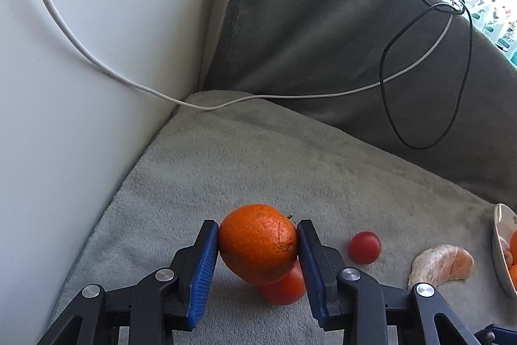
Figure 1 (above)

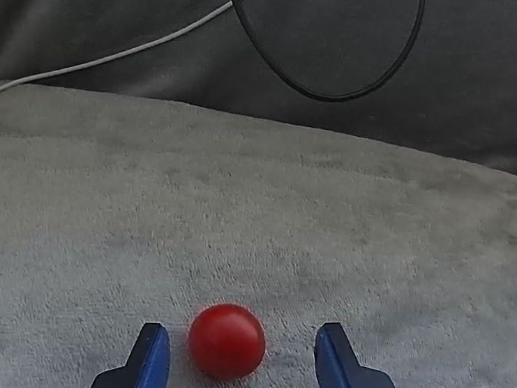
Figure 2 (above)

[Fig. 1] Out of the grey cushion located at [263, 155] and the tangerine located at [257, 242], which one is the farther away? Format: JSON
{"value": "grey cushion"}
